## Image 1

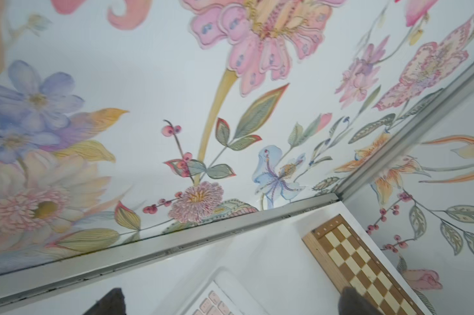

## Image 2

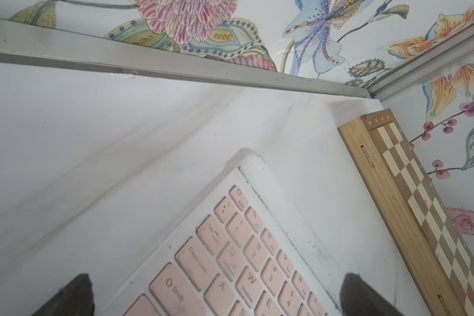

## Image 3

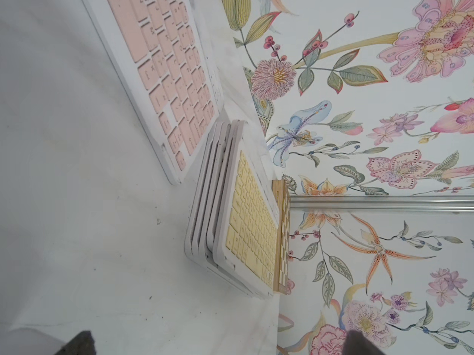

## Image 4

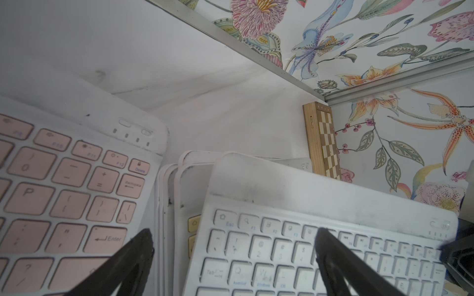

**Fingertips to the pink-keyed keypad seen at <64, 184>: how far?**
about 10.8 cm

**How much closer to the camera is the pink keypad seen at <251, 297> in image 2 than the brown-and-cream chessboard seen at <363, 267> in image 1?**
25.9 cm

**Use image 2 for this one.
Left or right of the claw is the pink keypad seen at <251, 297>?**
right

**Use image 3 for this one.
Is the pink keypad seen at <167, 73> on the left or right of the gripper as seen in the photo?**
left

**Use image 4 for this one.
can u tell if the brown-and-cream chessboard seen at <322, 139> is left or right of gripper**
right

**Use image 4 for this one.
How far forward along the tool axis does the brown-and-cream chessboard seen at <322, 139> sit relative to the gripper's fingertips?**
about 28.1 cm

